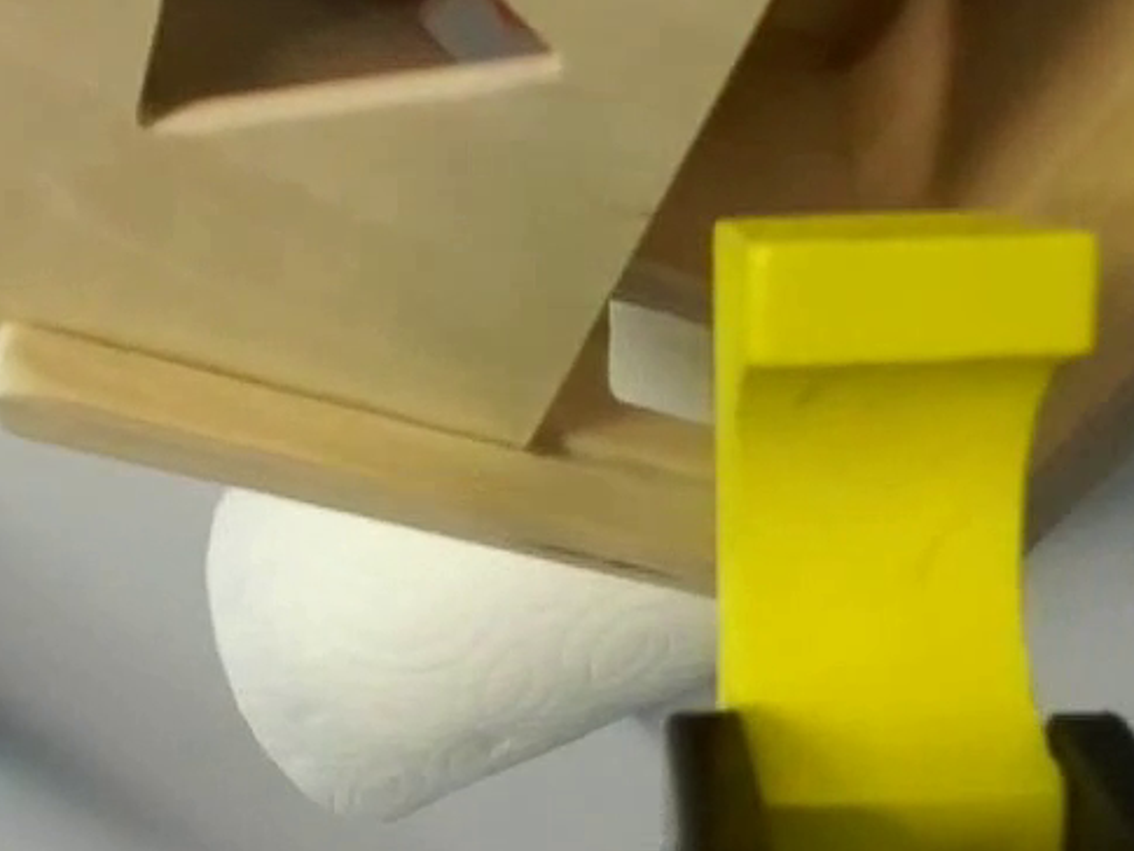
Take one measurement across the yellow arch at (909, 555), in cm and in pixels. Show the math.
Actual span ≈ 3.0 cm
Edges: (715, 546), (1023, 561)
Apparent span = √((1023 - 715)² + (561 - 546)²) = 308 px
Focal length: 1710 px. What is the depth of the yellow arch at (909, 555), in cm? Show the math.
Distance from the camera = focal length × actual span / apparent span = 1710 × 3.0 / 308 = 16.7 cm
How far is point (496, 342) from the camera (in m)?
0.221
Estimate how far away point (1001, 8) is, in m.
0.265
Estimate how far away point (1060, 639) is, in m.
0.517
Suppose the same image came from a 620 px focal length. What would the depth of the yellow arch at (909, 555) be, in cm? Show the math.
Distance from the camera = focal length × actual span / apparent span = 620 × 3.0 / 308 = 6.0 cm
